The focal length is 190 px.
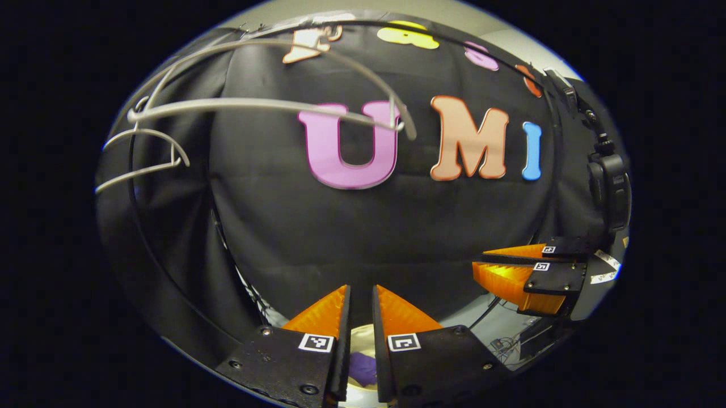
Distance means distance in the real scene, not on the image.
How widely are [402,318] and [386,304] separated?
0.076 feet

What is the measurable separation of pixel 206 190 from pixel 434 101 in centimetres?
77.8

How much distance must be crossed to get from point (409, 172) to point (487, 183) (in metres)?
0.305

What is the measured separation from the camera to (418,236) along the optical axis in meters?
0.562

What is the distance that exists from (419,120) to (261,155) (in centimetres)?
47.9

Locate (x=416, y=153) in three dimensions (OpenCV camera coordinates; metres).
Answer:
(0.158, -0.177, 0.486)

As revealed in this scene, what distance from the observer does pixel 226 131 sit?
1.376ft

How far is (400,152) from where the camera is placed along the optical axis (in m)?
0.486

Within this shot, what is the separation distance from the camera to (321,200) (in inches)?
20.06

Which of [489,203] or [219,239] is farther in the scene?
[489,203]

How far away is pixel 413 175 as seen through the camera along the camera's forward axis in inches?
19.95

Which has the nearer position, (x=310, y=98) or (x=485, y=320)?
(x=310, y=98)

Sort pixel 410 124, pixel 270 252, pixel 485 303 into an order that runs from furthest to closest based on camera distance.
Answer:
pixel 485 303 > pixel 270 252 > pixel 410 124

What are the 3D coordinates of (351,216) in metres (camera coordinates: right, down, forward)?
(-0.031, 0.030, 0.526)

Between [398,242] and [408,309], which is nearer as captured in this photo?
[408,309]

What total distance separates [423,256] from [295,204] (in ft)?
1.516

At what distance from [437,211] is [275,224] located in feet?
1.668

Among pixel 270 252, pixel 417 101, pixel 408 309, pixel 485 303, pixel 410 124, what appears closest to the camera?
pixel 408 309

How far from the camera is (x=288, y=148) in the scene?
468 mm

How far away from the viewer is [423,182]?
513 millimetres

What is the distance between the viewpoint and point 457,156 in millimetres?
480

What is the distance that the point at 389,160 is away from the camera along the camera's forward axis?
0.493m

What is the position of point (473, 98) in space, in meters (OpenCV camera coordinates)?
(0.368, -0.409, 0.410)
